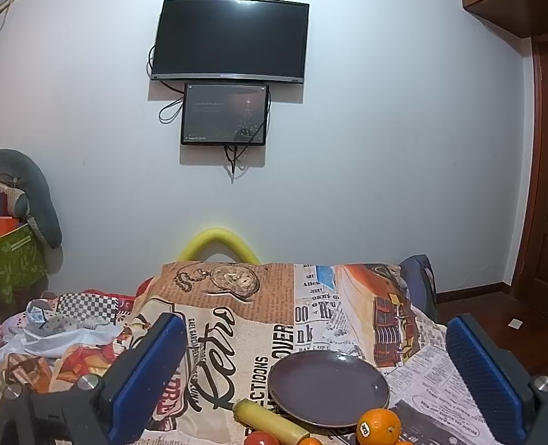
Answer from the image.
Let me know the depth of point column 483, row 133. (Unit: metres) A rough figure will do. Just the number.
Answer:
1.65
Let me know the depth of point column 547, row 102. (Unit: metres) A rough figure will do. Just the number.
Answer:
1.45
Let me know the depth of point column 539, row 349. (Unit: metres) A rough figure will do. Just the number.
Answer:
1.20
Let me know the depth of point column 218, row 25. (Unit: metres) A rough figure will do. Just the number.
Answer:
1.26
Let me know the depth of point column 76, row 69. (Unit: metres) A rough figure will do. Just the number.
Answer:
1.25
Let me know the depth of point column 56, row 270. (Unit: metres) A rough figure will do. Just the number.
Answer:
1.45
